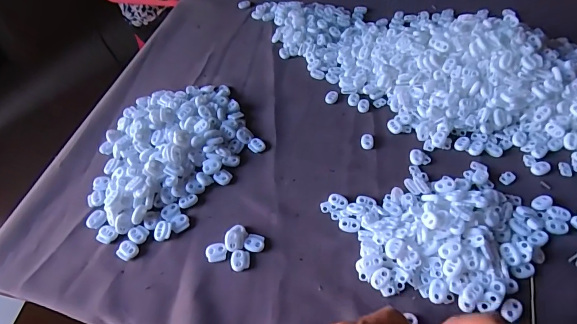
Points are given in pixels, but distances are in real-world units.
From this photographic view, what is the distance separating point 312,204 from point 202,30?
1.298 ft

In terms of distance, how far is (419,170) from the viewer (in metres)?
0.44

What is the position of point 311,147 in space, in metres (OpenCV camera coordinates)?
(0.029, -0.019, 0.471)

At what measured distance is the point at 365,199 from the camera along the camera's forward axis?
415mm

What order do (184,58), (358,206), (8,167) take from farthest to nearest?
(8,167)
(184,58)
(358,206)

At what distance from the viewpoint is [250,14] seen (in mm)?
657

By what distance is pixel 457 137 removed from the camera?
0.47 meters

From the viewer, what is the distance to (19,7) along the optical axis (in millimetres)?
1292

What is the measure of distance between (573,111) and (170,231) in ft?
1.65

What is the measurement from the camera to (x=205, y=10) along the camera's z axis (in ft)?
2.26

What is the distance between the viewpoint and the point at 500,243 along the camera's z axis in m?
0.37

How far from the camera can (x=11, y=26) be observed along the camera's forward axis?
4.266ft

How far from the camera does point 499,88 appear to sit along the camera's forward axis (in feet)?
1.55

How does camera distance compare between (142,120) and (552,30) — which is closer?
(142,120)

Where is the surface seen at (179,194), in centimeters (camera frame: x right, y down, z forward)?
(-12.6, 3.8, 42.9)

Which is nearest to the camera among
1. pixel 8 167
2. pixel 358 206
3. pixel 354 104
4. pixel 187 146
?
pixel 358 206

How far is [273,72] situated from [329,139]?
15.8cm

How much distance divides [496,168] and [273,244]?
0.28m

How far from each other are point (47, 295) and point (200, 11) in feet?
1.72

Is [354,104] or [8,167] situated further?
[8,167]

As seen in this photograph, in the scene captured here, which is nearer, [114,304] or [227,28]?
[114,304]

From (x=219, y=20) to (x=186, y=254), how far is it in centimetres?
44.1

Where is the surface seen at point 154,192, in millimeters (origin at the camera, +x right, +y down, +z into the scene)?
(-155, 35, 426)
